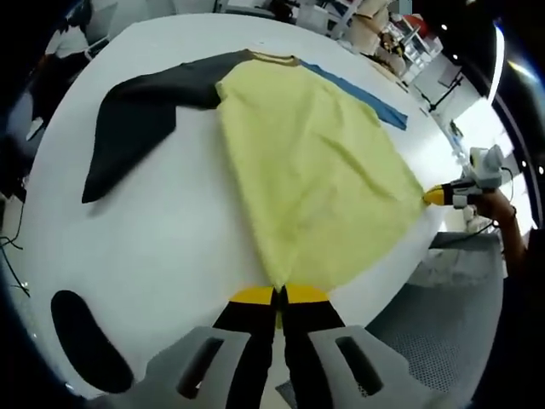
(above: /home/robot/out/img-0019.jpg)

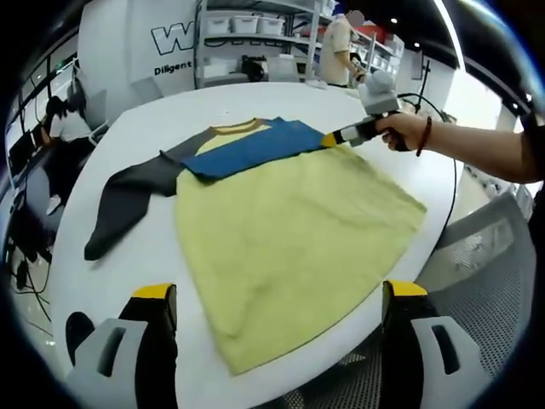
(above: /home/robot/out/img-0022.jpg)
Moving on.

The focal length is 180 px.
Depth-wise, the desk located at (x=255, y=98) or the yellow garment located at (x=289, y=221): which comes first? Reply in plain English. The yellow garment, by the look of it.
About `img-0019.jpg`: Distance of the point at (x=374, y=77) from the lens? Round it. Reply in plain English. 0.60 m, roughly.
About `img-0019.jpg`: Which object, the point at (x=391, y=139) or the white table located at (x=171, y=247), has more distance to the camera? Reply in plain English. The point at (x=391, y=139).
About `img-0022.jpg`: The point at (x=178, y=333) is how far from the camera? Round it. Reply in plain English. The depth is 0.12 m.
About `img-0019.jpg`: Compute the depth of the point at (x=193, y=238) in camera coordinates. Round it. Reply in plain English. I'd say 0.13 m.
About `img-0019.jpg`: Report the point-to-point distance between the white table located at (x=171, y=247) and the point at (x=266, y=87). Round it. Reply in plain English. I get 0.24 m.
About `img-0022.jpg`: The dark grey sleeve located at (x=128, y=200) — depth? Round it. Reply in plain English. About 0.21 m.
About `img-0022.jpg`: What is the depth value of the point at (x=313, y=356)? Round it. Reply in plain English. Roughly 0.12 m from the viewpoint.
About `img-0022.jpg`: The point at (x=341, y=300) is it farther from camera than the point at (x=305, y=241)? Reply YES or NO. NO
